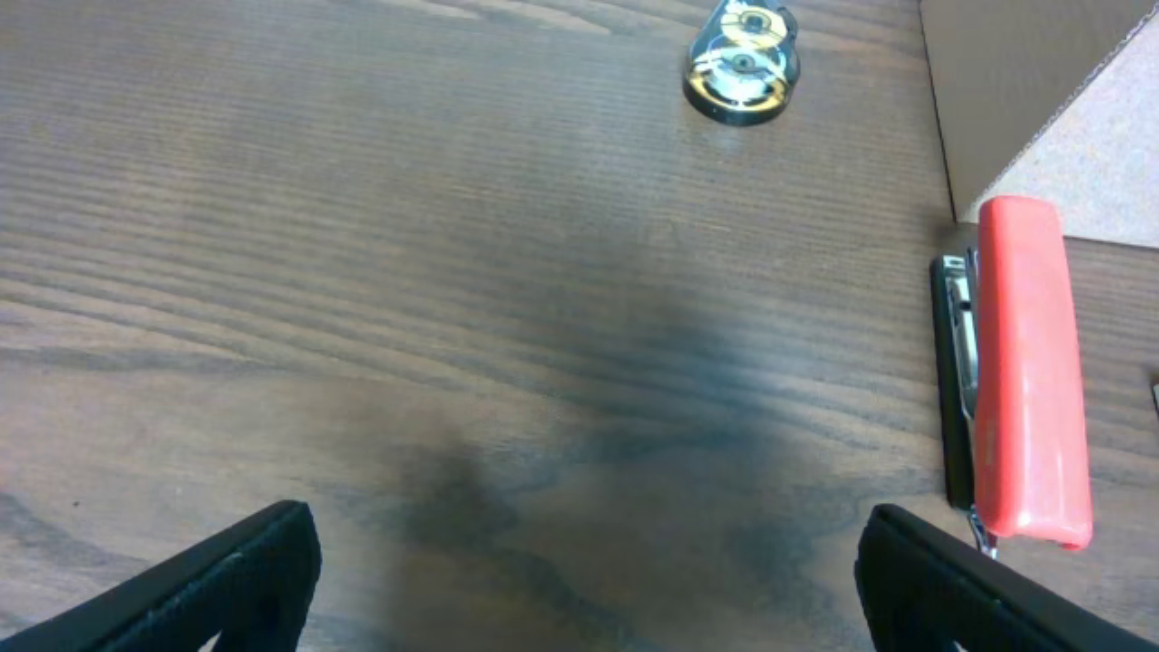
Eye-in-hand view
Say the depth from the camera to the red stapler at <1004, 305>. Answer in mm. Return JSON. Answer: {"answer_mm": 165}
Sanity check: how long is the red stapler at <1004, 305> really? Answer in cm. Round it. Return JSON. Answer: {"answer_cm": 10}
